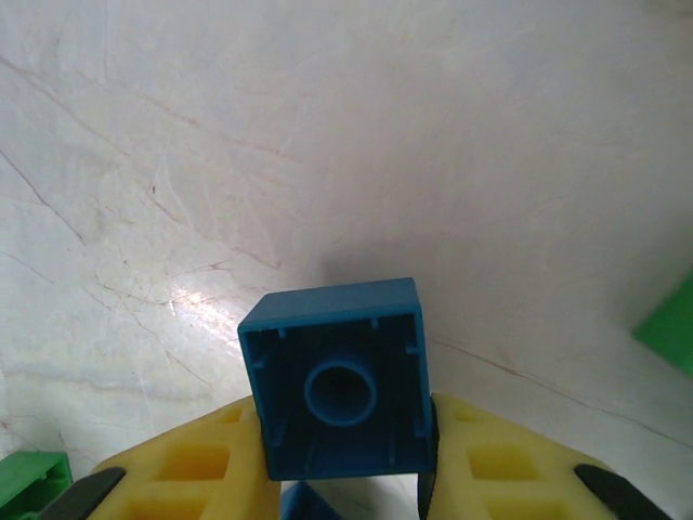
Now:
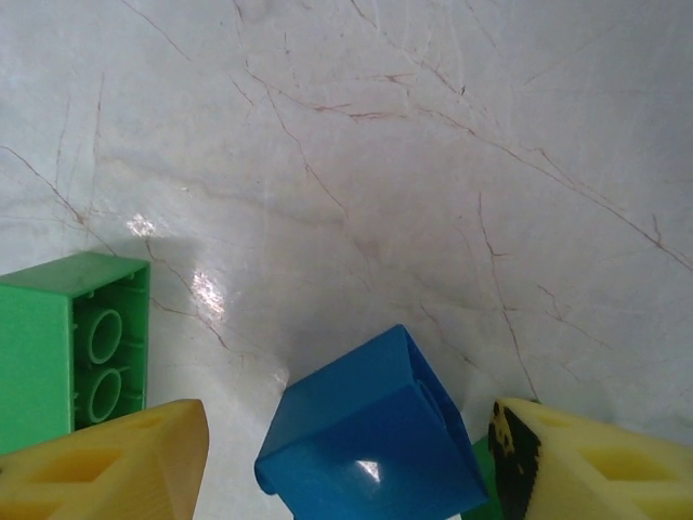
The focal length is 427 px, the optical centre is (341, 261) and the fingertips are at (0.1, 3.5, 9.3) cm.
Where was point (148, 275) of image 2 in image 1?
[67, 465]
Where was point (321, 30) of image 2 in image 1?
[146, 239]
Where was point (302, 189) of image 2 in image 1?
[169, 372]
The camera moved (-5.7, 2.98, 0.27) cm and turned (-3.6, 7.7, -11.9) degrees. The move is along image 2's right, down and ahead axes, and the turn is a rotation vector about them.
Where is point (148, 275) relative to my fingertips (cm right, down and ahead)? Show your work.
Match in image 1: (67, 465)
Lens distortion: small
Corrected for the turn = (67, 465) rotated by (3.6, -7.7, 11.9) degrees = (-52, 382)
Disparity in x = -52 - 148 = -200 px
Pixels from centre = -52 - 341 = -393 px
Depth = (focal length * move right - pixels from centre * move ahead) / disparity = (427 * (-5.7) - (-393) * 0.27) / (-200) = (-2433.9 - (-106.11)) / (-200) = -2327.79 / (-200) = 11.6 cm
Right of the camera = (x - centre x) * depth / focal length = (148 - 341) * 11.6 / 427 = -5.2 cm
Down from the camera = (y - centre y) * depth / focal length = (275 - 261) * 11.6 / 427 = 0.4 cm
Offset = (right, down, depth) - fingertips = (-5.2, 0.4, 11.6) - (0.1, 3.5, 9.3) = (-5.3, -3.1, 2.3) cm
Between the fingers? no
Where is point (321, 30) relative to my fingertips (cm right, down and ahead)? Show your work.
Match in image 1: (146, 239)
Lens distortion: small
Corrected for the turn = (146, 239) rotated by (3.6, -7.7, 11.9) degrees = (83, 160)
Disparity in x = 83 - 321 = -238 px
Pixels from centre = 83 - 341 = -258 px
Depth = (focal length * move right - pixels from centre * move ahead) / disparity = (427 * (-5.7) - (-258) * 0.27) / (-238) = (-2433.9 - (-69.66)) / (-238) = -2364.24 / (-238) = 9.9 cm
Right of the camera = (x - centre x) * depth / focal length = (321 - 341) * 9.9 / 427 = -0.5 cm
Down from the camera = (y - centre y) * depth / focal length = (30 - 261) * 9.9 / 427 = -5.4 cm
Offset = (right, down, depth) - fingertips = (-0.5, -5.4, 9.9) - (0.1, 3.5, 9.3) = (-0.6, -8.9, 0.6) cm
Between the fingers? no
